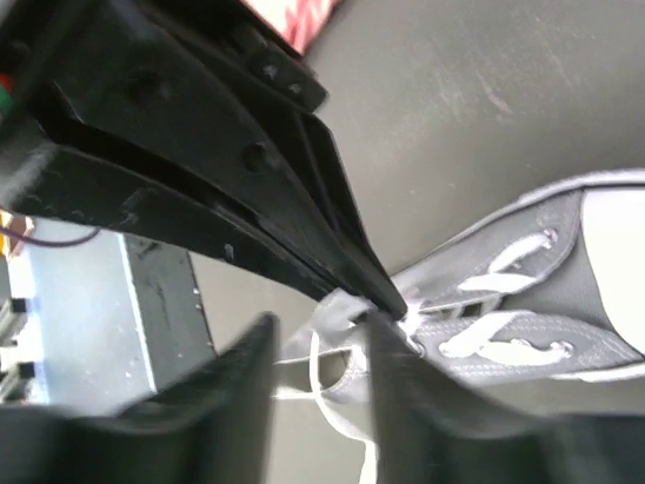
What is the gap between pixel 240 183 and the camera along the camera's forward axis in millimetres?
120

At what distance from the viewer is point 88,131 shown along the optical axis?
102mm

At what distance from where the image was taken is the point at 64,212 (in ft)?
0.35

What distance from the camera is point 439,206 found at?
283mm

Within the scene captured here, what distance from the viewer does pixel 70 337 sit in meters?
0.68

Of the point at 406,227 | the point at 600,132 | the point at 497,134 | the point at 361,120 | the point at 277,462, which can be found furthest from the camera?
the point at 277,462

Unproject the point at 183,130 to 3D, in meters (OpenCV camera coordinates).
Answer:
(-0.031, -0.025, 0.104)

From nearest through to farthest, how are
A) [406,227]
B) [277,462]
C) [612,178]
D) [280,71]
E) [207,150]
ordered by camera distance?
[207,150], [280,71], [612,178], [406,227], [277,462]

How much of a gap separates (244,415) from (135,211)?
5.8 centimetres

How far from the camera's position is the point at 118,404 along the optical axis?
0.57 meters

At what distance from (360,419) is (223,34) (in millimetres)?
266

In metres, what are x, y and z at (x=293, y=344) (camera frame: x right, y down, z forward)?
(-0.019, 0.067, 0.299)

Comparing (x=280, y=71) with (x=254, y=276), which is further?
(x=254, y=276)

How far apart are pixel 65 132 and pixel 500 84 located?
0.23 m

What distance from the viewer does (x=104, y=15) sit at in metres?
0.09

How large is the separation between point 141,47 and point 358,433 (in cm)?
28.7

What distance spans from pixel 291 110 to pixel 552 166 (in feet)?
0.52

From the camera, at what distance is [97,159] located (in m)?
0.10

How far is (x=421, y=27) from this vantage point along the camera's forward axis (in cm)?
29.7

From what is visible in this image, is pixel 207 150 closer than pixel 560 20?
Yes

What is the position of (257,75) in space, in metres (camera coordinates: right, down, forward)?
(-0.019, -0.048, 0.134)

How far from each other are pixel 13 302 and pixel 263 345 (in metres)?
0.89

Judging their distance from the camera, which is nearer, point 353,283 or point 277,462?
point 353,283
